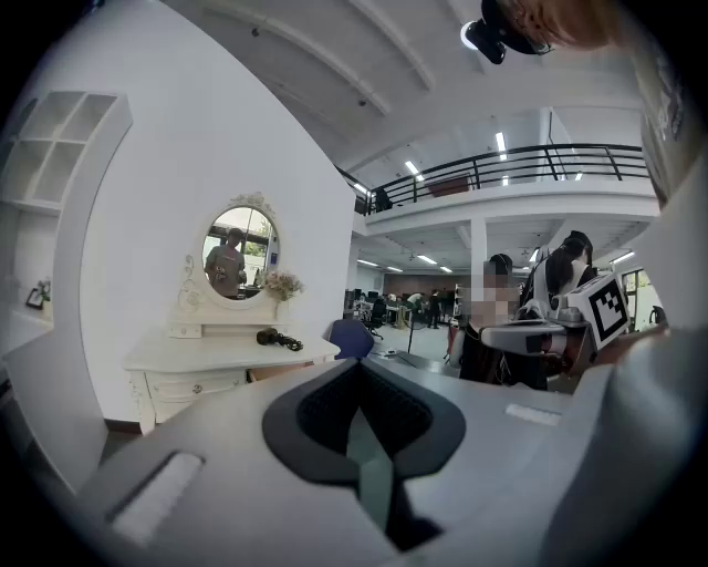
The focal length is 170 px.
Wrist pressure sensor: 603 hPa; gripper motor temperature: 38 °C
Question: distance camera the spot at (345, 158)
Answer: 4.35 m

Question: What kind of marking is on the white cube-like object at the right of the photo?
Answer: It has a black-and-white square marker pattern, like a fiducial tag.

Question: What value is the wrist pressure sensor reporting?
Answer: The wrist pressure sensor is reporting 603 hPa.

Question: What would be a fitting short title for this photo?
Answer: Gripper view of a white vanity

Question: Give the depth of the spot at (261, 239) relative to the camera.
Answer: 0.96 m

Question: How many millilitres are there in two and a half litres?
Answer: There are 2,500 millilitres in two and a half litres.

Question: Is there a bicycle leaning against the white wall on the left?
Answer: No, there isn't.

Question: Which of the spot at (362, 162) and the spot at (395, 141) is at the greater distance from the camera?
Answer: the spot at (362, 162)

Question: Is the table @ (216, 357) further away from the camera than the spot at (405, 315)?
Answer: no

